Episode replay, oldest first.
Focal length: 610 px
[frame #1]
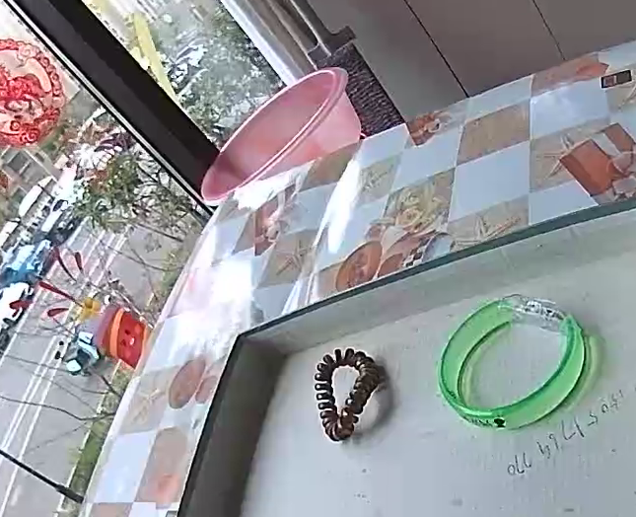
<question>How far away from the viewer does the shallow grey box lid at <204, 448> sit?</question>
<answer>About 0.379 meters.</answer>
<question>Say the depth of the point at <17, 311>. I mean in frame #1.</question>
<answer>About 1.050 meters.</answer>
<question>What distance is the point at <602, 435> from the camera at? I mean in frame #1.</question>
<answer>About 0.232 meters.</answer>
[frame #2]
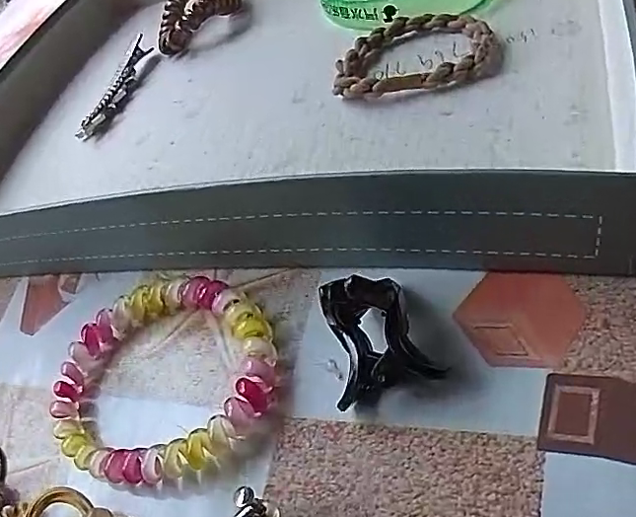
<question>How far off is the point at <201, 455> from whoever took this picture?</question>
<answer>About 0.138 meters.</answer>
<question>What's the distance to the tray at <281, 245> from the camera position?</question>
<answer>About 0.164 meters.</answer>
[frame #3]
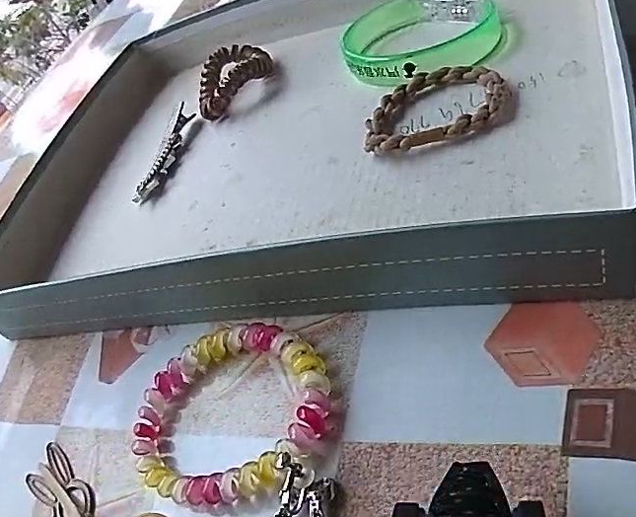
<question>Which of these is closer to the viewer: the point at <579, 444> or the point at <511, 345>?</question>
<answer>The point at <579, 444>.</answer>
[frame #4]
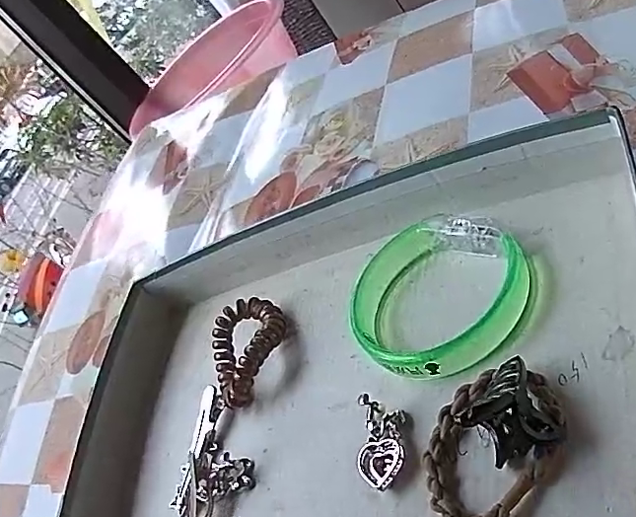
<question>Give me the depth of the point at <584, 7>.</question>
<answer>About 0.338 meters.</answer>
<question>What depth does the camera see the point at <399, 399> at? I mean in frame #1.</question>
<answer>About 0.330 meters.</answer>
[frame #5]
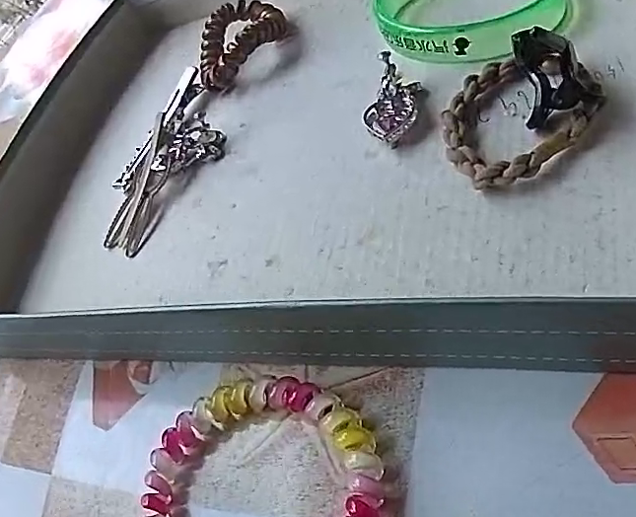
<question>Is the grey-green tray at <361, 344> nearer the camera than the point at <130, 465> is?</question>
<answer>Yes.</answer>
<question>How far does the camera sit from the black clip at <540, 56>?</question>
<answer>About 0.166 meters.</answer>
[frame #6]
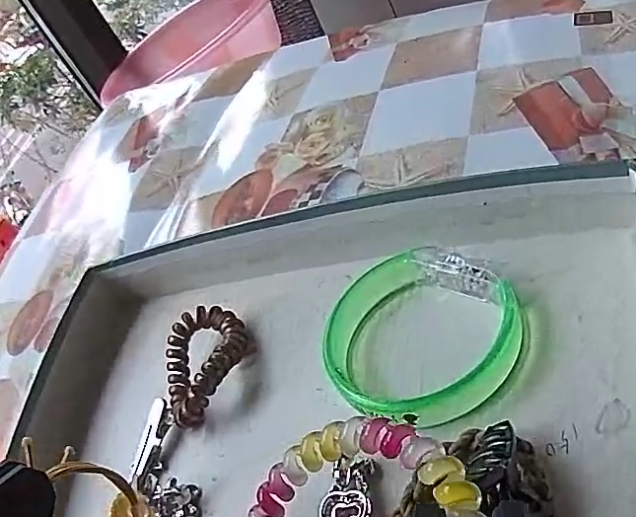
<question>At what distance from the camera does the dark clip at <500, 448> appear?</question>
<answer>About 0.169 meters.</answer>
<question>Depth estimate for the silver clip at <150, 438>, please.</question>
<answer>About 0.257 meters.</answer>
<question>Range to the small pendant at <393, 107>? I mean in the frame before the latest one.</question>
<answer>About 0.201 meters.</answer>
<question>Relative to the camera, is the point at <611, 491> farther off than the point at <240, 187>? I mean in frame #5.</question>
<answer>No.</answer>
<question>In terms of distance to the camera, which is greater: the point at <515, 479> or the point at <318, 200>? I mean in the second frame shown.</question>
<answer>The point at <318, 200>.</answer>
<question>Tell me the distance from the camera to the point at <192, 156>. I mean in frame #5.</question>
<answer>About 0.234 meters.</answer>
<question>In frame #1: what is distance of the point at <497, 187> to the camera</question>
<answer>About 0.417 meters.</answer>
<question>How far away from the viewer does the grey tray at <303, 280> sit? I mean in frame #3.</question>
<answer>About 0.185 meters.</answer>
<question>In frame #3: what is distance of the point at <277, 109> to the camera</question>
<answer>About 0.293 meters.</answer>
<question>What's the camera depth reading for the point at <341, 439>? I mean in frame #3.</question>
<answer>About 0.167 meters.</answer>
